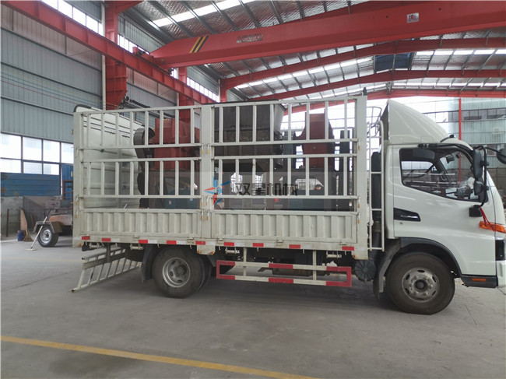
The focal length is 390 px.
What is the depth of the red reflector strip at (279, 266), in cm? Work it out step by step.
Edge pixels: (269, 266), (293, 266)
Actual size ~ 32.5 cm
Size in pixels = 293 - 269 = 24 px
Distance from the camera = focal length * actual size / size in pixels = 390 * 32.5 / 24 = 528.1 cm
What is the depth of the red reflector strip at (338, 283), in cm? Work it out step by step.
Edge pixels: (326, 283), (351, 284)
Actual size ~ 32.5 cm
Size in pixels = sqrt((351 - 326)**2 + (284 - 283)**2) = 25 px
Distance from the camera = focal length * actual size / size in pixels = 390 * 32.5 / 25 = 507.0 cm
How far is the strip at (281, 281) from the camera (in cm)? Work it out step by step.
Edge pixels: (268, 280), (293, 281)
Actual size ~ 33.3 cm
Size in pixels = sqrt((293 - 268)**2 + (281 - 280)**2) = 25 px
Distance from the camera = focal length * actual size / size in pixels = 390 * 33.3 / 25 = 519.5 cm
